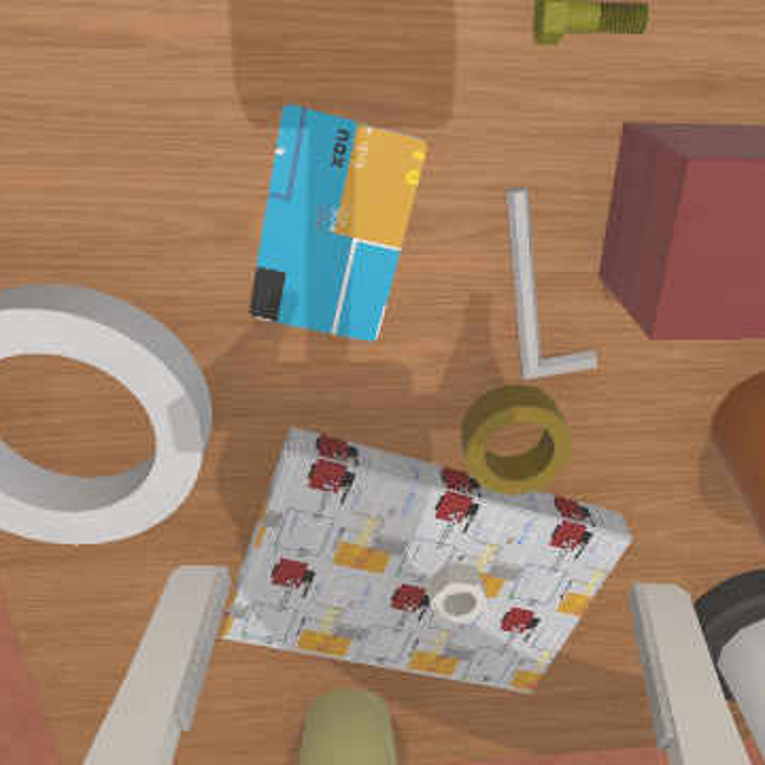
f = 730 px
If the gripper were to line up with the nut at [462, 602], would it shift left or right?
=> right
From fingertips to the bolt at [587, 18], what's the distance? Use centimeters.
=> 20.9
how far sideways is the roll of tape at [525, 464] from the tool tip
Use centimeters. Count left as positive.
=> -3.9
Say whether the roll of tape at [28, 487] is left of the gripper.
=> yes
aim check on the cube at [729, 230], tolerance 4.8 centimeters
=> no
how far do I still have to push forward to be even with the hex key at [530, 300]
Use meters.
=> 0.186
